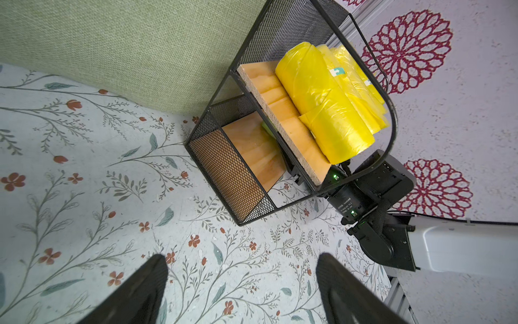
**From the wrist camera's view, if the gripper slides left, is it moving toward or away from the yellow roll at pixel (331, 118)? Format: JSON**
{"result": "away from"}

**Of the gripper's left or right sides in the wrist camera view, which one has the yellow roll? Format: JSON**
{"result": "right"}

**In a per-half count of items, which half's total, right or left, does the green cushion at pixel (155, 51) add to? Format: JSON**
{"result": "left"}

